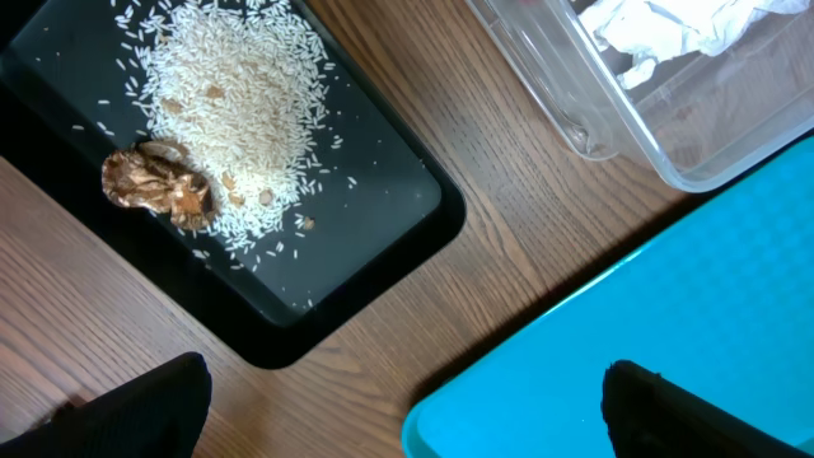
Does the black tray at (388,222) appear on the left or right relative to the tool tip? Return JSON.
Answer:
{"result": "left"}
How far away along the pointing direction is the black tray from the gripper fingertips (mm)? A rough figure will do. Return JSON.
Answer:
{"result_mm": 197}
